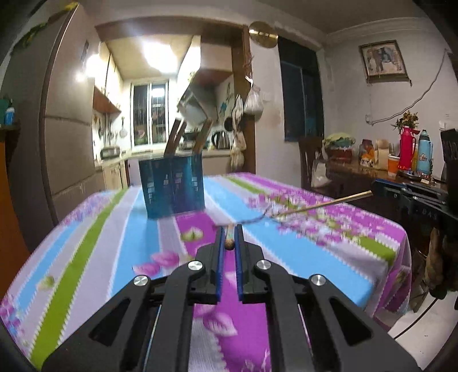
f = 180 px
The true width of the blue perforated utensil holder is 0.145 m.
